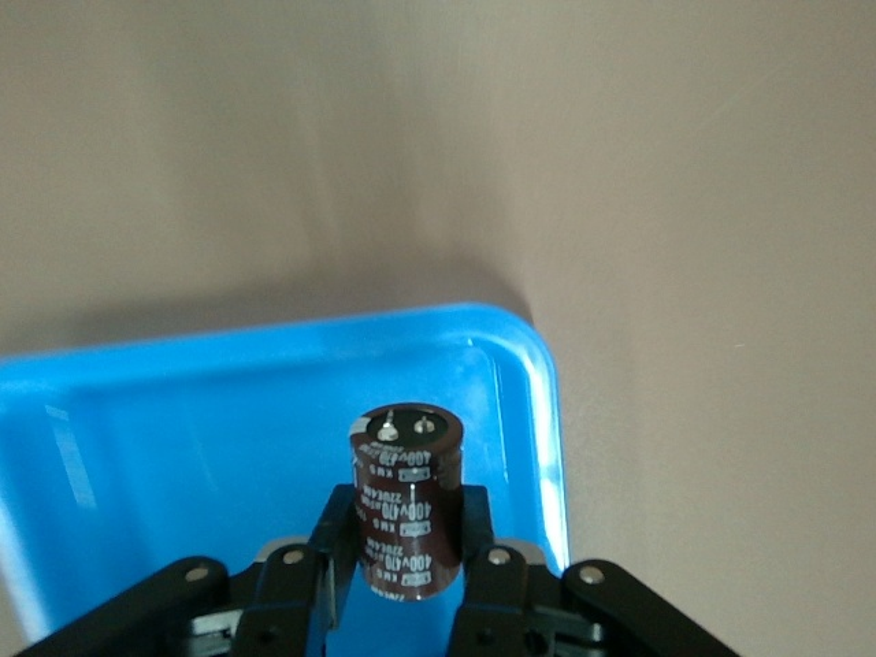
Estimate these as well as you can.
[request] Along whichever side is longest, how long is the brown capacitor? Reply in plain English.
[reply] It measures roughly 50 millimetres.
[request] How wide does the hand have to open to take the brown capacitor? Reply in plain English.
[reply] Probably around 27 millimetres.
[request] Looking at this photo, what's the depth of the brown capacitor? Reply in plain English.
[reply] I'd say 130 millimetres.
